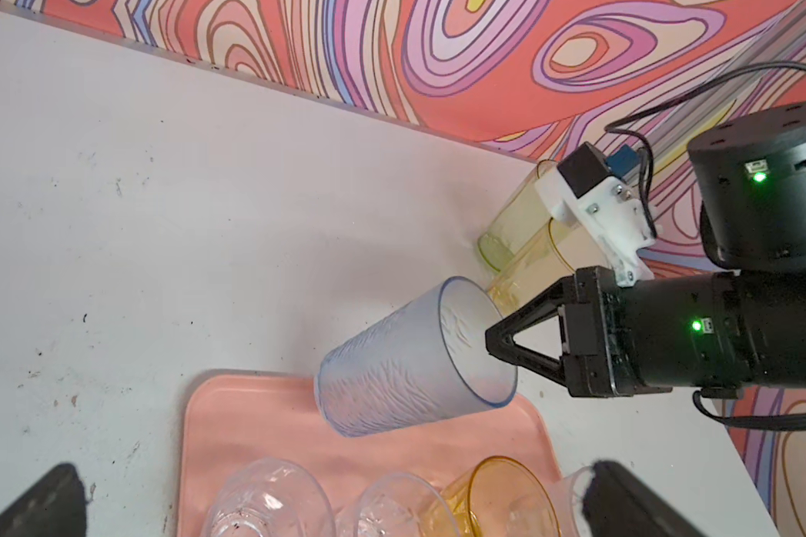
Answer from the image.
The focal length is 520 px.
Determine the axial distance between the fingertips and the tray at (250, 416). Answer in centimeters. 25.3cm
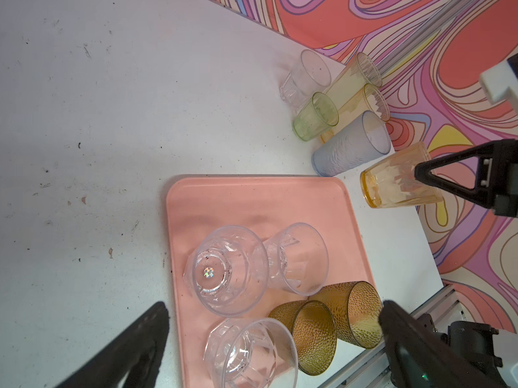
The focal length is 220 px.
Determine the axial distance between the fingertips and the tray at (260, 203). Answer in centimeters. 25.9cm
